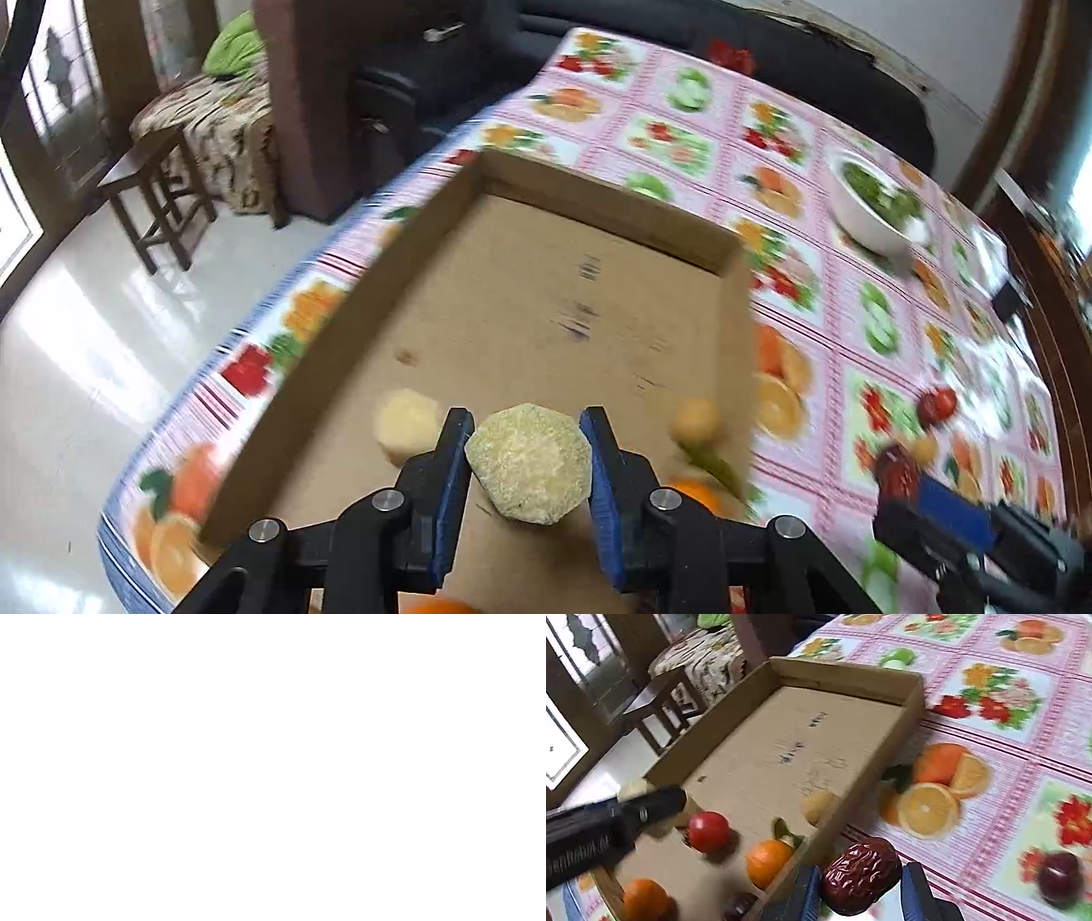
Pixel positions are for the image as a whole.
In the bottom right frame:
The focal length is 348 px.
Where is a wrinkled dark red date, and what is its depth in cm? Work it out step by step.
Position in the image: (861, 882)
Endpoints: (826, 904), (893, 848)
Apparent size = √((893 − 826)² + (904 − 848)²) = 87 px
True size ≈ 3.0 cm
Distance from the camera = focal length × true size ÷ apparent size = 348 × 3.0 ÷ 87 = 12.0 cm
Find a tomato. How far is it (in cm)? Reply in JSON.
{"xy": [707, 831], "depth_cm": 23.8}
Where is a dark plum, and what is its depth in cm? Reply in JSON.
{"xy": [1060, 878], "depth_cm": 15.9}
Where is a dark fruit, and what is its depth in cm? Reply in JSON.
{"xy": [738, 907], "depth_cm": 19.3}
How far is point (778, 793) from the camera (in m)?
0.279
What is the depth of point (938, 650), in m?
0.368
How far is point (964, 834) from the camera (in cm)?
21.7
